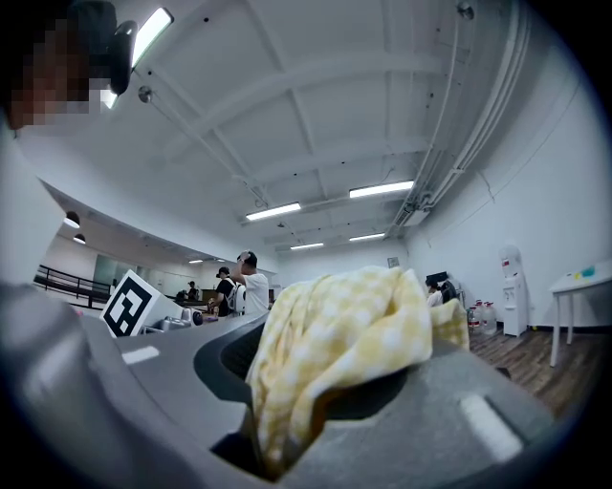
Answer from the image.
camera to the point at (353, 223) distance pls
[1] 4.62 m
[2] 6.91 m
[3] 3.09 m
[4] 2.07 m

1

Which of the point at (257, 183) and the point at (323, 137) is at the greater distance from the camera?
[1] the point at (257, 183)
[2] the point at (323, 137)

1

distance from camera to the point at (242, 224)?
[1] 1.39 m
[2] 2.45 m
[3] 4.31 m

3

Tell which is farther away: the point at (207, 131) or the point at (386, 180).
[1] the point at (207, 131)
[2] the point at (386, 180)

2

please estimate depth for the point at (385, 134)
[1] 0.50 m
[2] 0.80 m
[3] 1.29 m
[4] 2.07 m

4

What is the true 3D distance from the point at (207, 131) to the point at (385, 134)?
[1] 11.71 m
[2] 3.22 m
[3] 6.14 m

2

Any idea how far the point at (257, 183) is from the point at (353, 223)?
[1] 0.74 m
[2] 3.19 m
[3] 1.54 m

2

